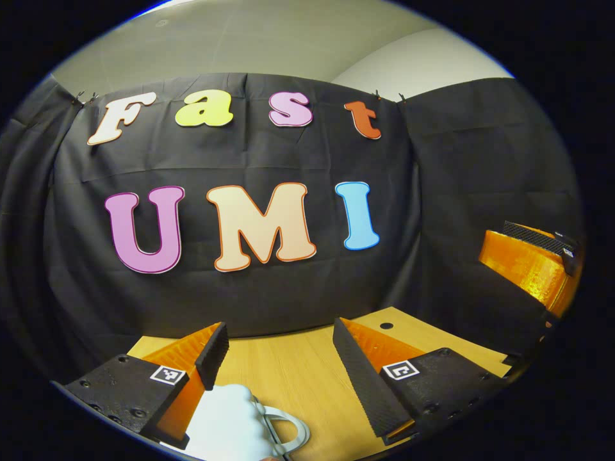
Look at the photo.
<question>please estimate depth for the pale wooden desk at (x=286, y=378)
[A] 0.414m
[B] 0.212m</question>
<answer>[A] 0.414m</answer>
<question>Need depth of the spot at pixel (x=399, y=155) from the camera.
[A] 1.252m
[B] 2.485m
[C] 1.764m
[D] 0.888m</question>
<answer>[D] 0.888m</answer>
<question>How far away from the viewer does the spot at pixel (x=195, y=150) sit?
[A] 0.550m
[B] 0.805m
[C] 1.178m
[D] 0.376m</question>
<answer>[A] 0.550m</answer>
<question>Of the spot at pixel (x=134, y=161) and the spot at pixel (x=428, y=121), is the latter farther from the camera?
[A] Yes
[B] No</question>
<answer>[A] Yes</answer>
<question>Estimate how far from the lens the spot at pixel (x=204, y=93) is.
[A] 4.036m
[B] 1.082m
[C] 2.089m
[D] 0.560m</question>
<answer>[D] 0.560m</answer>
